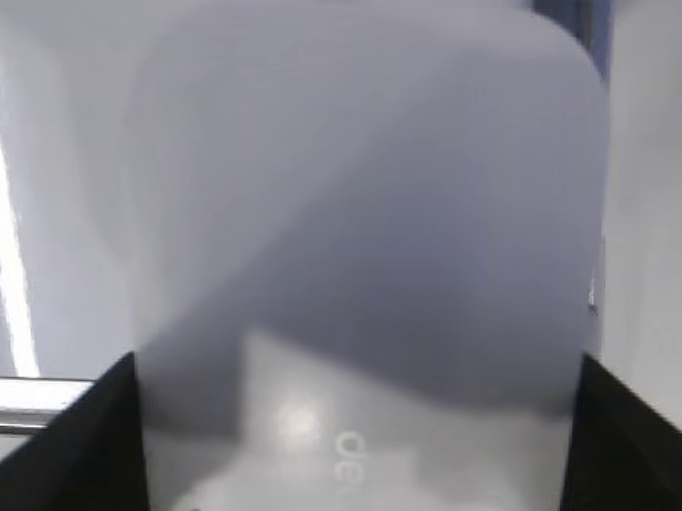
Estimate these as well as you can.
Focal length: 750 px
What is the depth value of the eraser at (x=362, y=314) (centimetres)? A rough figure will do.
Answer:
10 centimetres, roughly.
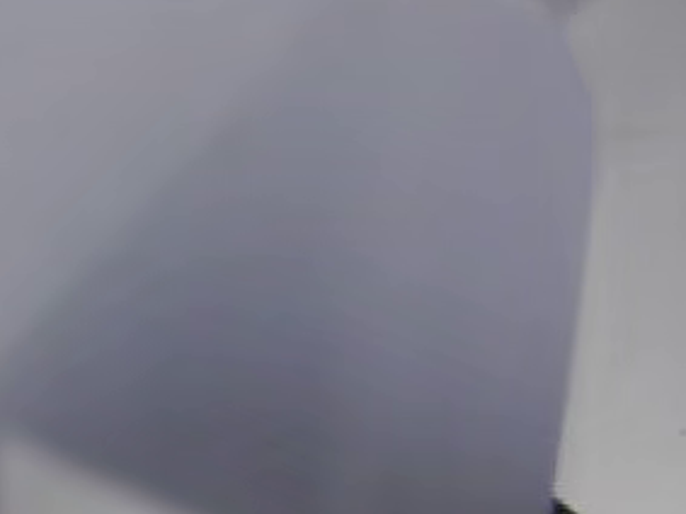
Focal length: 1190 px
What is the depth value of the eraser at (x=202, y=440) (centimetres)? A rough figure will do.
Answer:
10 centimetres, roughly.
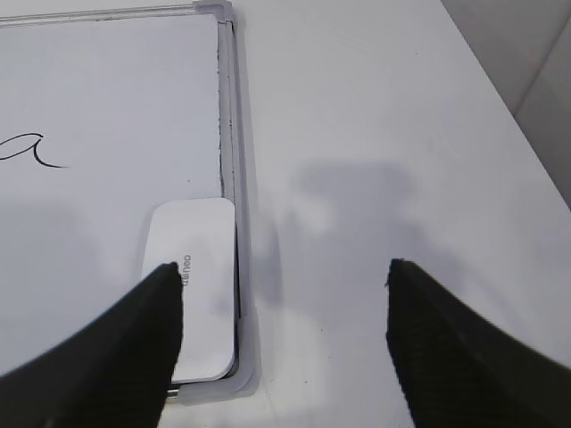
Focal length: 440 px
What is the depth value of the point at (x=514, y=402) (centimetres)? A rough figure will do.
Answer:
6 centimetres, roughly.
